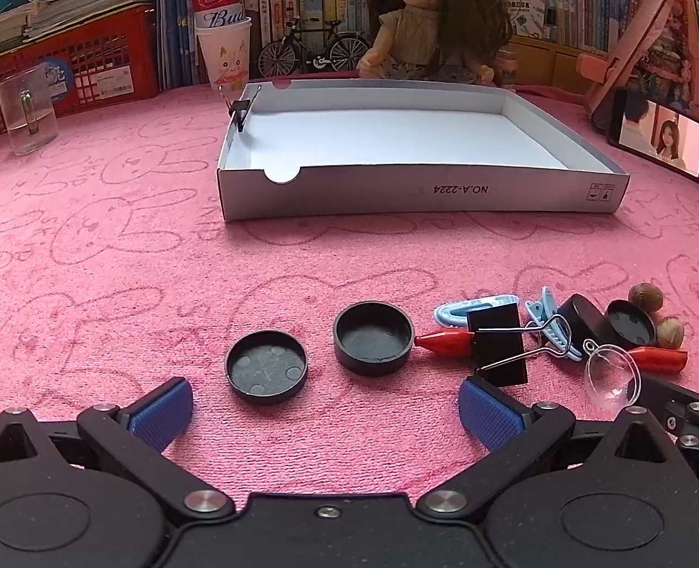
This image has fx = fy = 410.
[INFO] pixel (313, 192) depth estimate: 9.2 inches
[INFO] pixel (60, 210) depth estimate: 10.2 inches
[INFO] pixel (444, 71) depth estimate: 18.7 inches
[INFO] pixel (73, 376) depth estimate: 5.9 inches
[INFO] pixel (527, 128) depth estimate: 15.4 inches
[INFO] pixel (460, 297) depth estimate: 7.8 inches
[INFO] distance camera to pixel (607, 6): 19.7 inches
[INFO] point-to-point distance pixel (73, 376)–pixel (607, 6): 34.6 inches
